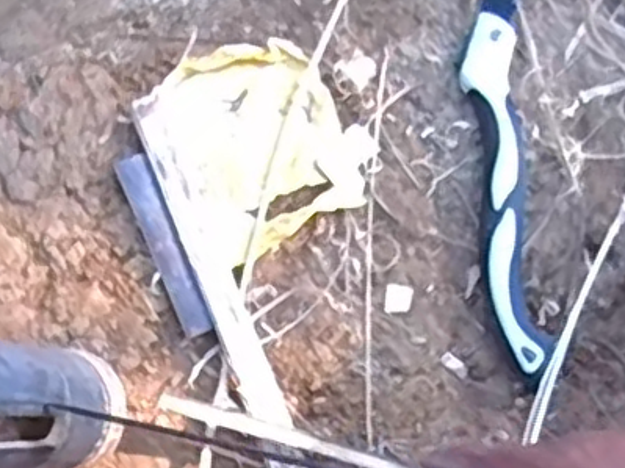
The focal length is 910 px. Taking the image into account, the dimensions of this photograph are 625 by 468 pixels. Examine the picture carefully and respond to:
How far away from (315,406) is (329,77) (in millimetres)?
298

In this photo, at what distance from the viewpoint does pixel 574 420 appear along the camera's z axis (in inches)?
29.98

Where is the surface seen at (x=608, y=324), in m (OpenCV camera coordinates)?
(0.249, 0.076, 0.794)

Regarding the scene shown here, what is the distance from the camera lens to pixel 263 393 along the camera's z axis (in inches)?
28.79

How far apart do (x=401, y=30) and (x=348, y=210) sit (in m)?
0.20

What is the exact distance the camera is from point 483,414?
0.76m

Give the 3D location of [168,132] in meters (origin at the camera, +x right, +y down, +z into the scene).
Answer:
(-0.127, -0.090, 0.793)

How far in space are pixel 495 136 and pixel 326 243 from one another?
180 millimetres

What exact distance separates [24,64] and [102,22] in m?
0.09

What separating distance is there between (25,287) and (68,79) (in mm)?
201

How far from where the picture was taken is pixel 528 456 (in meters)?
0.43

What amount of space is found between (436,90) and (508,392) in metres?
0.28

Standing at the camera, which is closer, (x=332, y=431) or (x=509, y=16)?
(x=332, y=431)

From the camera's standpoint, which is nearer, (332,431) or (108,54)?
(332,431)

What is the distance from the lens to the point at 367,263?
2.582ft

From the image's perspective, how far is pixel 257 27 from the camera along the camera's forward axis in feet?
2.84

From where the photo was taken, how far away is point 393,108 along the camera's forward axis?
2.752 feet

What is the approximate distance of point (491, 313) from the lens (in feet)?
2.51

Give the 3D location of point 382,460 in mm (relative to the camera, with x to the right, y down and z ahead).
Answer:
(53, 176, 718)

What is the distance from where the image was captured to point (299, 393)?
2.464ft

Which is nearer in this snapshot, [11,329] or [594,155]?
[11,329]
